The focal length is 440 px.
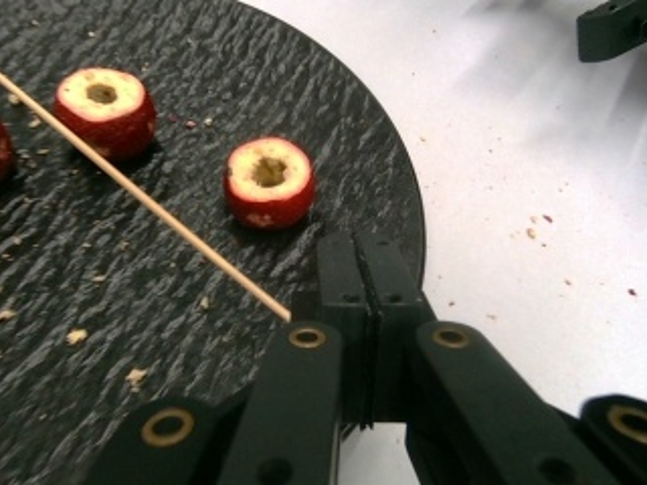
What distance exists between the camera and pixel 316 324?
75mm

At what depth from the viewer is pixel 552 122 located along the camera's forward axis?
0.737 feet

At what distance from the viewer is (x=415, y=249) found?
14.0 centimetres

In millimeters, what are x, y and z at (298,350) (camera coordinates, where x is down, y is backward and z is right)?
(17, -69, -4)

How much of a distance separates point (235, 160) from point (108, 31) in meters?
0.090

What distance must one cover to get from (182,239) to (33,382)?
56mm

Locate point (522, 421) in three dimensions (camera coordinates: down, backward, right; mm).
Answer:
(22, -54, 24)

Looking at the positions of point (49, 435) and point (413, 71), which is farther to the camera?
point (413, 71)

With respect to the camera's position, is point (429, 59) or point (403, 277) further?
point (429, 59)

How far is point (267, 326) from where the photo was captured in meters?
0.127

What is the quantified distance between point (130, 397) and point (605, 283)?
0.578 ft

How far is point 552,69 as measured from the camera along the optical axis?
249mm

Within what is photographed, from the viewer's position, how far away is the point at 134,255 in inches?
5.24

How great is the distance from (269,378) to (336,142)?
0.118 m

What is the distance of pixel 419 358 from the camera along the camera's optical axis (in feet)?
0.228

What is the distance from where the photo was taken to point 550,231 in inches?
7.32

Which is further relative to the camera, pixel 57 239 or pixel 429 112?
pixel 429 112

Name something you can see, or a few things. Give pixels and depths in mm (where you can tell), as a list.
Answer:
- thin stick [98, 160]: 141 mm
- red fruit rings [269, 182]
- black plate [79, 304]: 122 mm
